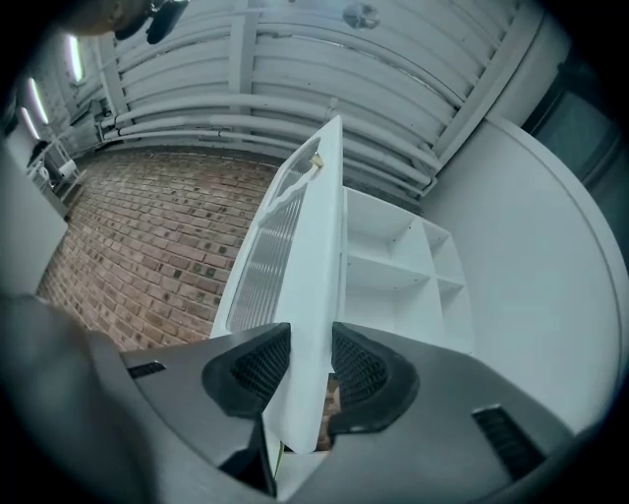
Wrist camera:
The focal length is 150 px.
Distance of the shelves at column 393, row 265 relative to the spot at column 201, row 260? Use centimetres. 81.3 centimetres
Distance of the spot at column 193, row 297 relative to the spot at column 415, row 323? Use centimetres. 94.5 centimetres
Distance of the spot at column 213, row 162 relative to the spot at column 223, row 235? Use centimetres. 72.5 centimetres
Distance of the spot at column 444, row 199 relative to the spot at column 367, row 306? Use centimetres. 119.9 centimetres
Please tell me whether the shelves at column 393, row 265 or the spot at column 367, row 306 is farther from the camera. the spot at column 367, row 306
